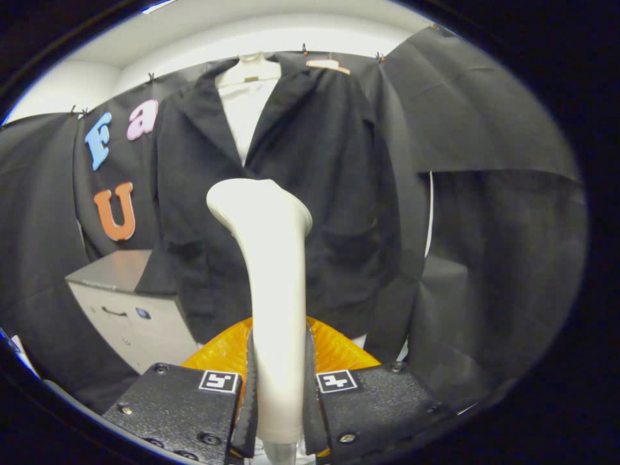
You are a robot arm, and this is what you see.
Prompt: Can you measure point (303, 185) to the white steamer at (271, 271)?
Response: 198 mm

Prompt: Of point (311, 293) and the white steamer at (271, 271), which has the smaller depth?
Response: the white steamer at (271, 271)

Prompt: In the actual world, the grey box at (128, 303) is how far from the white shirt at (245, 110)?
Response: 494 mm

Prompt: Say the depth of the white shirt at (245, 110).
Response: 264 mm

